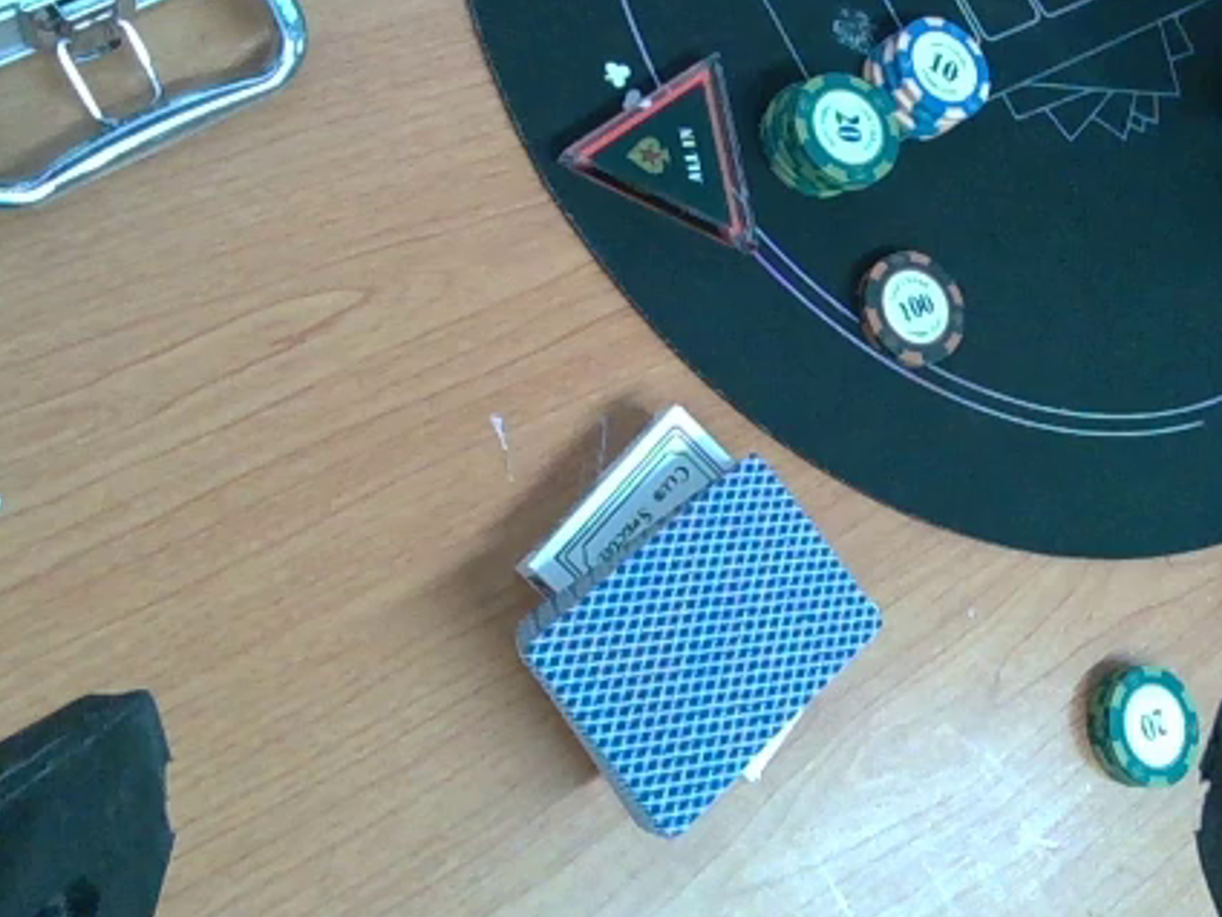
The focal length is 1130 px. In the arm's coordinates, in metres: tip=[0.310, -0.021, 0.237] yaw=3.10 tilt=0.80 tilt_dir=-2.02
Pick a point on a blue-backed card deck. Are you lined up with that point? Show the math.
Blue-backed card deck: pixel (678, 658)
Where the gripper would land if it went straight down: (365, 711)
Offset right in the image ≈ 0.076 m
Offset up in the image ≈ 0.013 m
Image right, in the arm's axes = (cos(yaw), sin(yaw)) = (cos(3.10), sin(3.10)) = (-0.999, 0.042)
Image up, in the arm's axes = (-sin(yaw), cos(yaw)) = (-0.042, -0.999)
Move = offset right × image right + offset up × image up = 0.076 × (-0.999, 0.042) + 0.013 × (-0.042, -0.999) = (-0.076, -0.010) m
Goal = tip + move = (0.310, -0.021) + (-0.076, -0.010) = (0.234, -0.031) m
Distance to move = √((-0.076)² + (-0.010)²) = 0.077 m
Lined up (within 0.02 m)? 0.077 ≥ 0.02, so no
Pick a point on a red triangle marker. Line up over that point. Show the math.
Red triangle marker: pixel (667, 154)
Where the gripper would land if it went straight down: (365, 711)
Offset right in the image ≈ 0.082 m
Offset up in the image ≈ 0.172 m
Image right, in the arm's axes = (cos(yaw), sin(yaw)) = (cos(3.10), sin(3.10)) = (-0.999, 0.042)
Image up, in the arm's axes = (-sin(yaw), cos(yaw)) = (-0.042, -0.999)
Move = offset right × image right + offset up × image up = 0.082 × (-0.999, 0.042) + 0.172 × (-0.042, -0.999) = (-0.089, -0.168) m
Goal = tip + move = (0.310, -0.021) + (-0.089, -0.168) = (0.221, -0.189) m
Distance to move = √((-0.089)² + (-0.168)²) = 0.190 m
Lined up before moving (within 0.02 m)? 0.190 ≥ 0.02, so no
